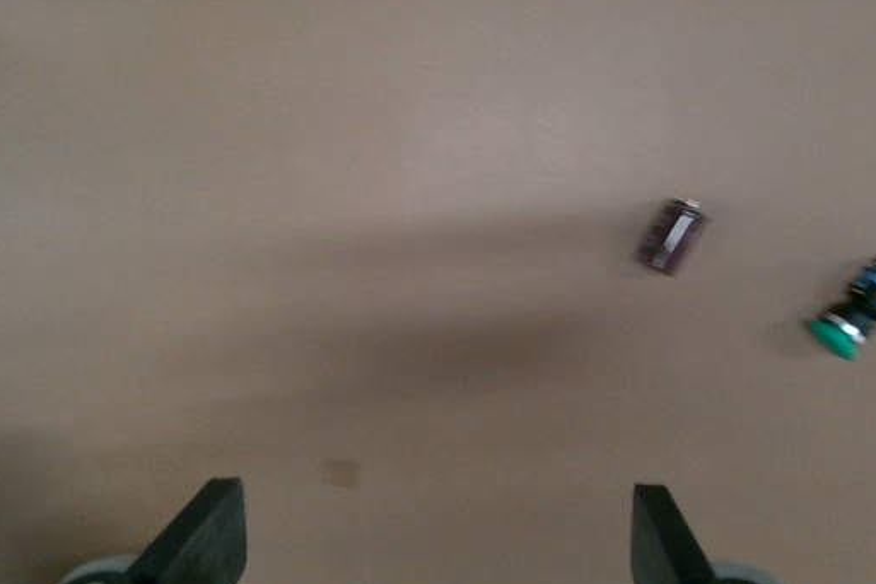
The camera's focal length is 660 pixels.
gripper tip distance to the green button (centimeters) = 42
